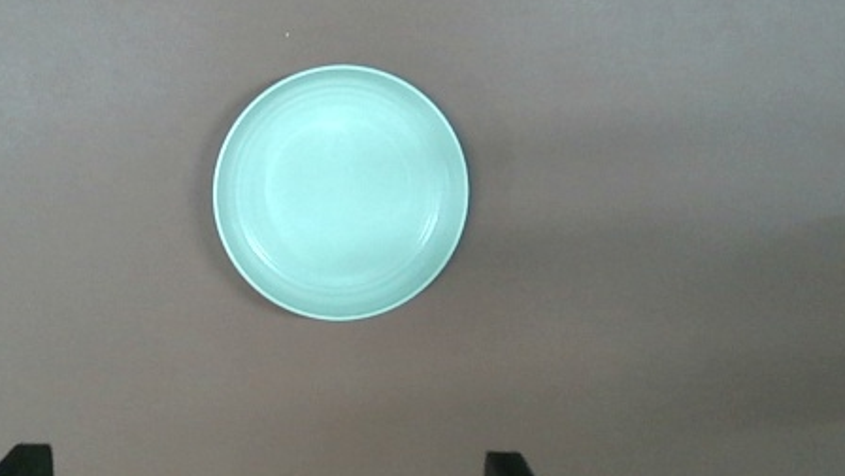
> Not the length, the width: how wide is the pale green plate?
18.0cm
> From this vantage point, how far off is the pale green plate?
53.4cm
